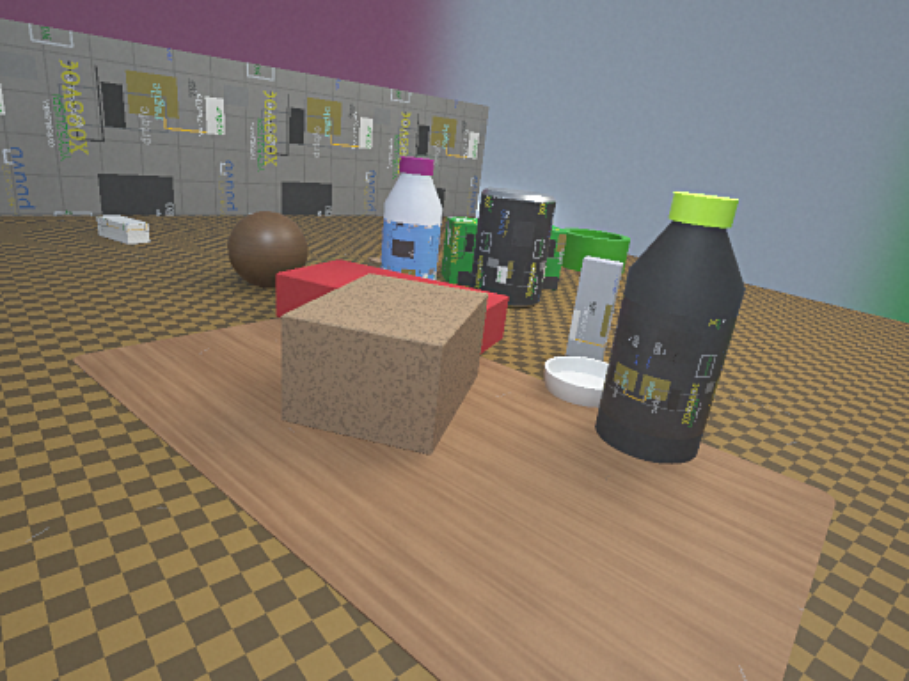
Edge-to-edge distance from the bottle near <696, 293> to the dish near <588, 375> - 7 millimeters
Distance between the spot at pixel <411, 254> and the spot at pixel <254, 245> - 136 millimeters
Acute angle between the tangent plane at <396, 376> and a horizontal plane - 90°
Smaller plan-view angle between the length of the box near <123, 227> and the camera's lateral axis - 31°
